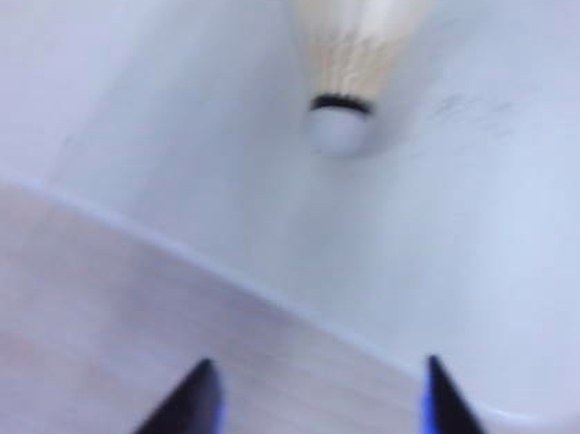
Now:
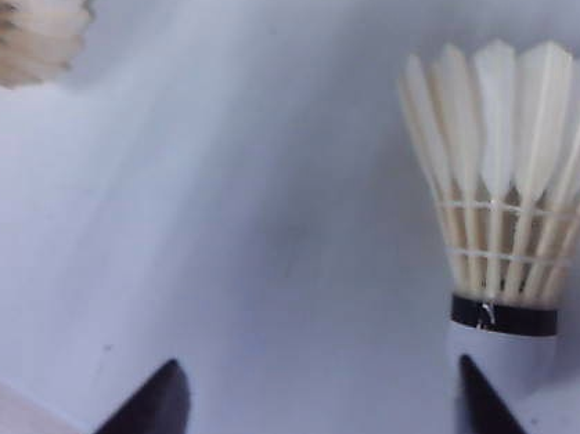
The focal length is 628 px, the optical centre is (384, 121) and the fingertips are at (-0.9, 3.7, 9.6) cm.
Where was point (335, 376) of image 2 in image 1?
[237, 151]
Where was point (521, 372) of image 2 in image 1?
[357, 134]
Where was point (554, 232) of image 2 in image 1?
[375, 58]
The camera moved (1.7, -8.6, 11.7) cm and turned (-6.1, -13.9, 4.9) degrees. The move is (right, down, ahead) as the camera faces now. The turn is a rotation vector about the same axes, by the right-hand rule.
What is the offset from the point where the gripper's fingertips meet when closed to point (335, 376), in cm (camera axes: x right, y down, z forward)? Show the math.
In image 1: (237, 151)
Lens distortion: small
Corrected for the turn = (237, 151) rotated by (6.1, 13.9, -4.9) degrees = (392, 90)
Disparity in y = 90 − 376 = -286 px
Pixels from centre = 90 − 121 = -31 px
Depth = (focal length × move down − pixels from centre × move ahead) ÷ disparity = (628 × (-8.6) − (-31) × 11.7) ÷ (-286) = (-5400.8 − (-362.7)) ÷ (-286) = -5038.1 ÷ (-286) = 17.6 cm
Right of the camera = (x − centre x) × depth ÷ focal length = (335 − 384) × 17.6 ÷ 628 = -1.4 cm
Down from the camera = (y − centre y) × depth ÷ focal length = (376 − 121) × 17.6 ÷ 628 = 7.1 cm
Offset = (right, down, depth) − fingertips = (-1.4, 7.1, 17.6) − (-0.9, 3.7, 9.6) = (-0.5, 3.4, 8.0) cm
Is that point where the fingertips would close? no
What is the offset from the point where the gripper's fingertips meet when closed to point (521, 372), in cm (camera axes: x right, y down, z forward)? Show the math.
In image 1: (357, 134)
Lens distortion: small
Corrected for the turn = (357, 134) rotated by (6.1, 13.9, -4.9) degrees = (510, 62)
Disparity in y = 62 − 372 = -310 px
Pixels from centre = 62 − 121 = -59 px
Depth = (focal length × move down − pixels from centre × move ahead) ÷ disparity = (628 × (-8.6) − (-59) × 11.7) ÷ (-310) = (-5400.8 − (-690.3)) ÷ (-310) = -4710.5 ÷ (-310) = 15.2 cm
Right of the camera = (x − centre x) × depth ÷ focal length = (521 − 384) × 15.2 ÷ 628 = 3.3 cm
Down from the camera = (y − centre y) × depth ÷ focal length = (372 − 121) × 15.2 ÷ 628 = 6.1 cm
Offset = (right, down, depth) − fingertips = (3.3, 6.1, 15.2) − (-0.9, 3.7, 9.6) = (4.2, 2.4, 5.6) cm
Is that point where the fingertips would close? no
